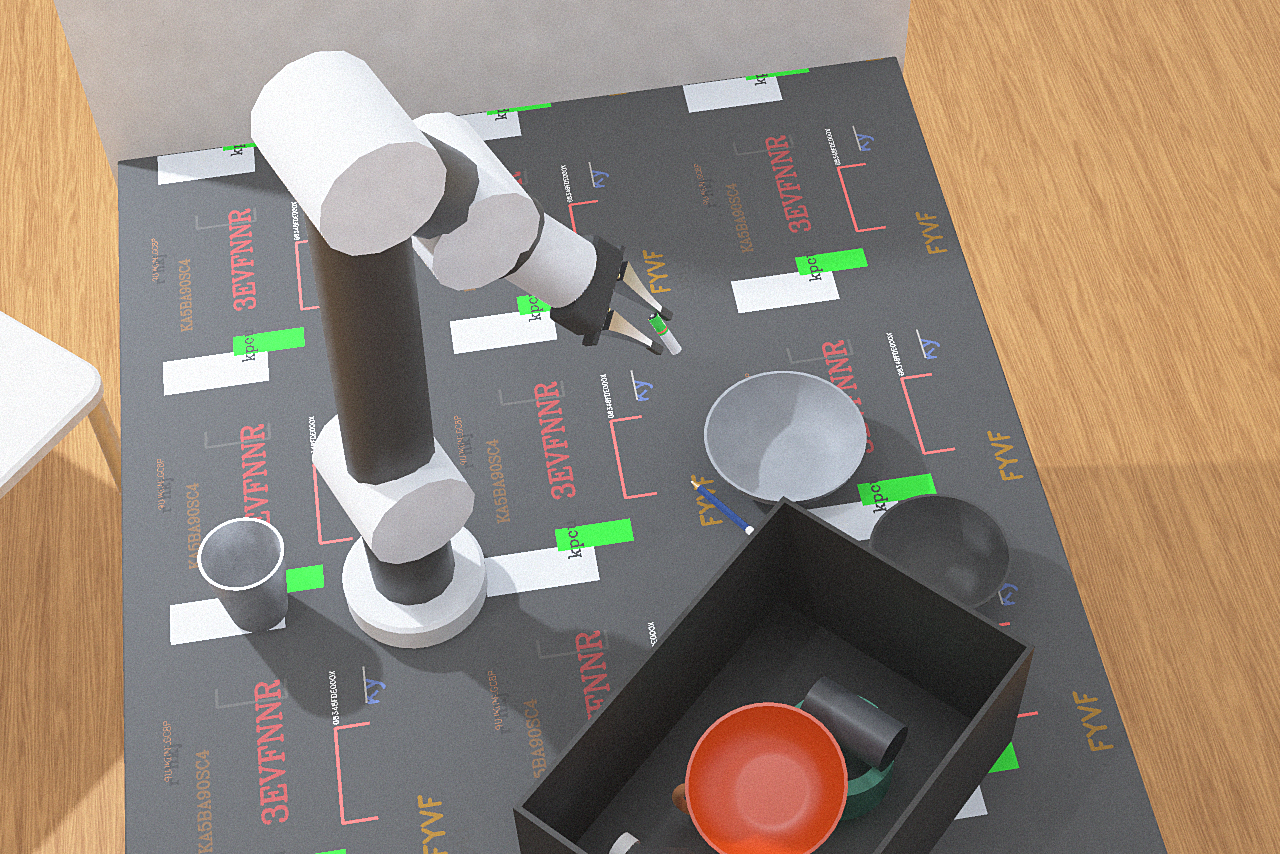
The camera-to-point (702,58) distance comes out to 2.35 meters.
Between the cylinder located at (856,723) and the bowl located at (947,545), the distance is 0.28 meters.
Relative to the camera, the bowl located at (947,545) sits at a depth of 1.98 meters.
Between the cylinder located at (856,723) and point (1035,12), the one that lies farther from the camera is point (1035,12).
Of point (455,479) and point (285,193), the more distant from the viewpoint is point (285,193).
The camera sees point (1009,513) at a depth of 2.01 meters.
